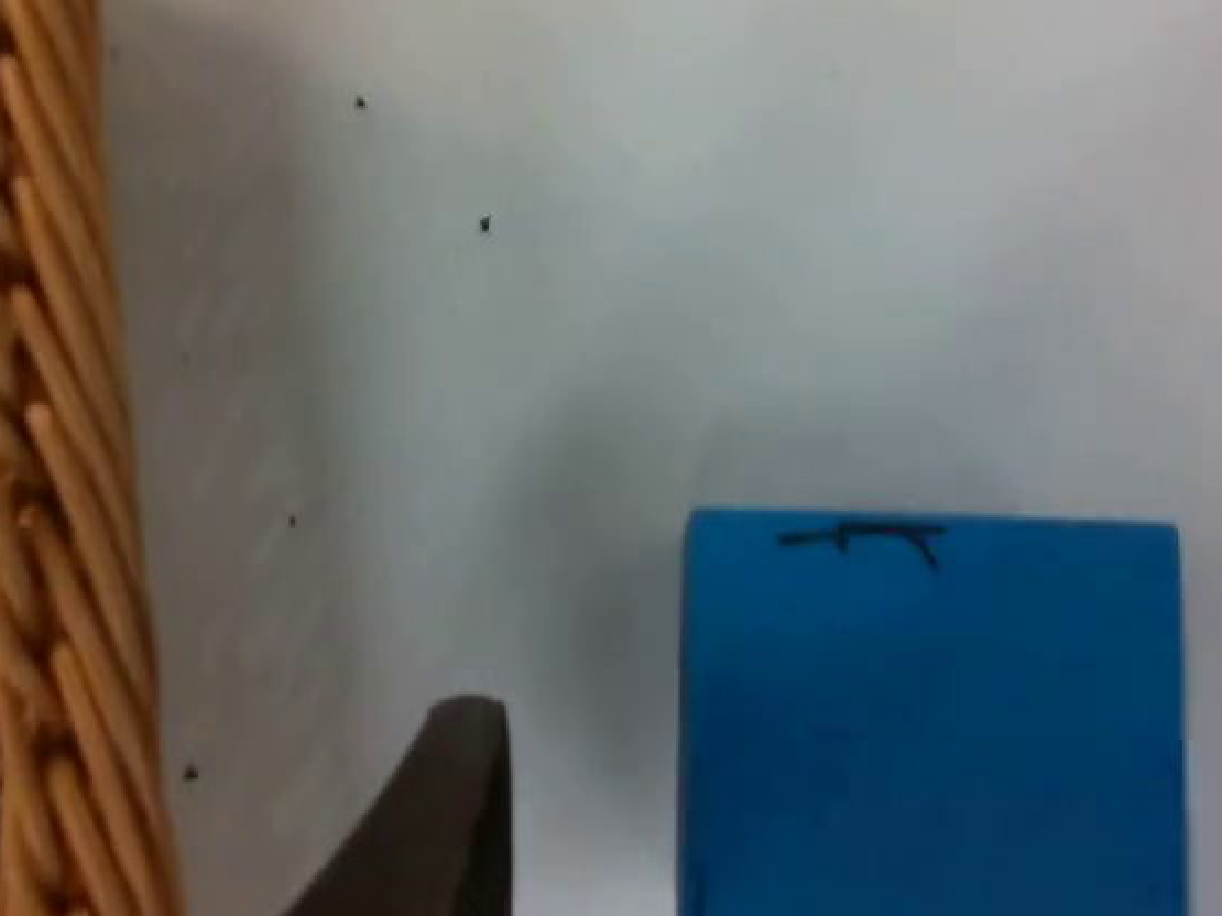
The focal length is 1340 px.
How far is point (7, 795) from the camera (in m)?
0.13
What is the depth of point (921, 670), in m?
0.14
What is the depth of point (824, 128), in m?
0.20
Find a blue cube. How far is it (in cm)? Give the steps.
Pixel: (930, 718)
Edge pixels: (681, 712), (1183, 712)
Apparent span = 1183 - 681 = 502 px
Actual span ≈ 5.0 cm
Distance from the camera = focal length × actual span / apparent span = 1340 × 5.0 / 502 = 13.3 cm
